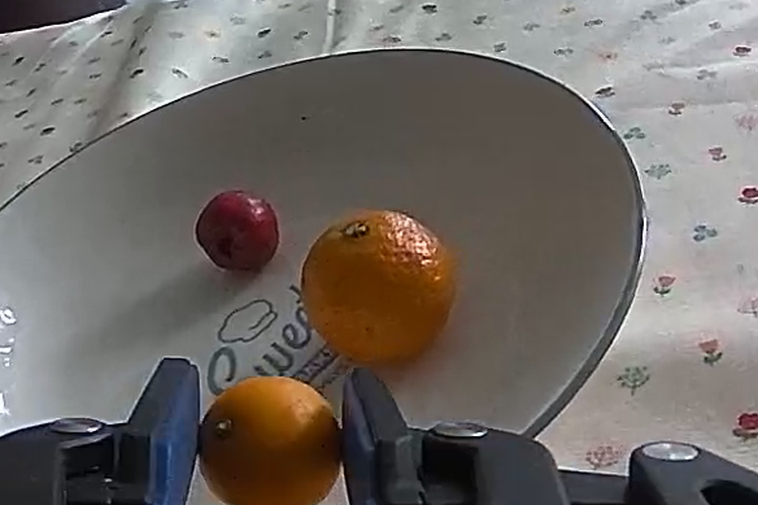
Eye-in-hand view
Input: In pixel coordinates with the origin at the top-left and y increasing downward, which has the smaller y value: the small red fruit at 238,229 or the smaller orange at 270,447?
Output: the small red fruit
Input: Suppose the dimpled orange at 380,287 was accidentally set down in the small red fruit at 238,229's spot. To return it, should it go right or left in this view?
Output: right
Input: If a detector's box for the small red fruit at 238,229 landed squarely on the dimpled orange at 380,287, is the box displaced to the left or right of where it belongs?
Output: right
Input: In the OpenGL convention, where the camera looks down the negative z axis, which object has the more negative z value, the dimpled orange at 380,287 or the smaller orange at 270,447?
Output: the dimpled orange
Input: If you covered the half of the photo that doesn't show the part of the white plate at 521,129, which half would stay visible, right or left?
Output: right
